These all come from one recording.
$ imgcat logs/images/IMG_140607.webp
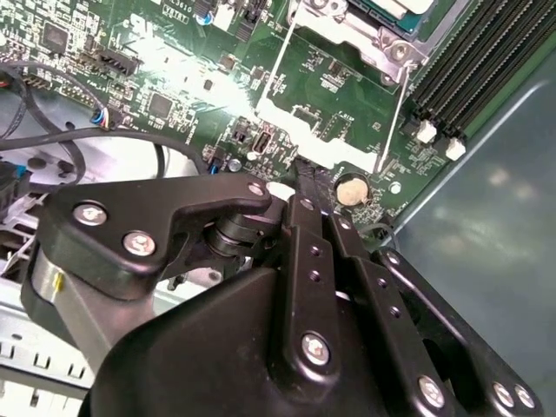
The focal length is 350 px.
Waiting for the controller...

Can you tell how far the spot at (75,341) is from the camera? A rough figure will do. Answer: I'd estimate 7 cm.
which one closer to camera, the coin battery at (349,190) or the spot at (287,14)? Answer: Looks like the spot at (287,14).
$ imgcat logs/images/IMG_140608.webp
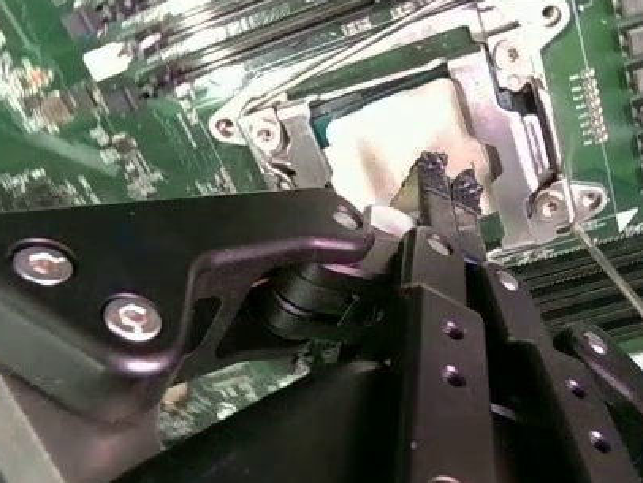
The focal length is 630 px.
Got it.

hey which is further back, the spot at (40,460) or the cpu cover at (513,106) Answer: I think the cpu cover at (513,106).
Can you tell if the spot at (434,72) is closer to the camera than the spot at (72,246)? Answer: no
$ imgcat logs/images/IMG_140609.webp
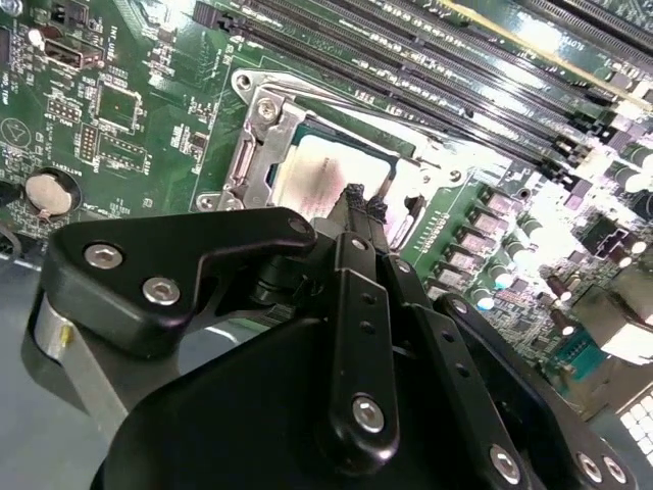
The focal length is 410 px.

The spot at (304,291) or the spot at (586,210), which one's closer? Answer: The spot at (304,291) is the nearer one.
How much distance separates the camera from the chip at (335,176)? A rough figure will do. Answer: It's 16 cm away.
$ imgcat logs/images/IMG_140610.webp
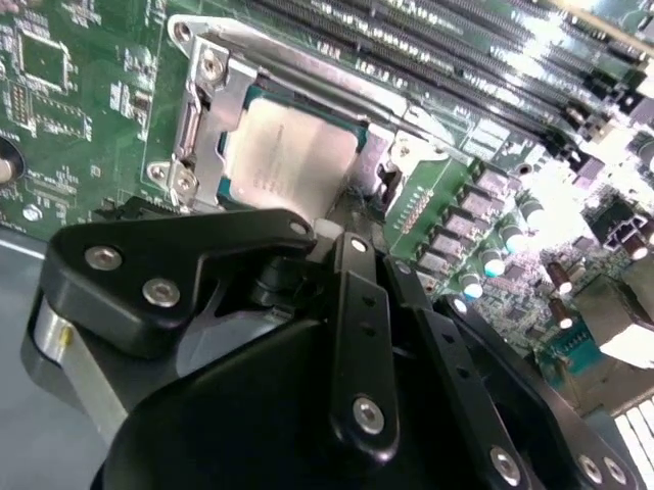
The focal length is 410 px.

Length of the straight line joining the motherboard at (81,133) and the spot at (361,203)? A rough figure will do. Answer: My estimate is 11 cm.
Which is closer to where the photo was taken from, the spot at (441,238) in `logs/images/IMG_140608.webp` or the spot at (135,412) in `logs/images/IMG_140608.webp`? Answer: That's the spot at (135,412) in `logs/images/IMG_140608.webp`.
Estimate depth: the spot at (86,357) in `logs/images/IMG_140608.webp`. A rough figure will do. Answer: Somewhere near 7 cm.
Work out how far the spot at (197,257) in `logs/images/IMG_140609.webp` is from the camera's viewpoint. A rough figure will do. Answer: Maybe 8 cm.
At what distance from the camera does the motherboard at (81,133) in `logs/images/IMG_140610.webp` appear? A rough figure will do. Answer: The depth is 16 cm.
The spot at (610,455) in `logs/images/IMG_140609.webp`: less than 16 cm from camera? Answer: yes
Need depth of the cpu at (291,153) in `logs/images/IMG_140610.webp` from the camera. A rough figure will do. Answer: Looks like 14 cm.
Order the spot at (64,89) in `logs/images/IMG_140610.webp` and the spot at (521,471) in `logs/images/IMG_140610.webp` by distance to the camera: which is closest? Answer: Closer: the spot at (521,471) in `logs/images/IMG_140610.webp`
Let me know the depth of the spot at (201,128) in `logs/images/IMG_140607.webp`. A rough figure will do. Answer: It's roughly 20 cm from the lens.
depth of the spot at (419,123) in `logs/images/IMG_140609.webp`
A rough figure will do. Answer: About 16 cm from the camera.
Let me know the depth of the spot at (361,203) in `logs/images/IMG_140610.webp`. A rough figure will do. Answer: Close to 15 cm.
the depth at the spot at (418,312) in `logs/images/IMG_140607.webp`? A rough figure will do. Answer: That's 10 cm.
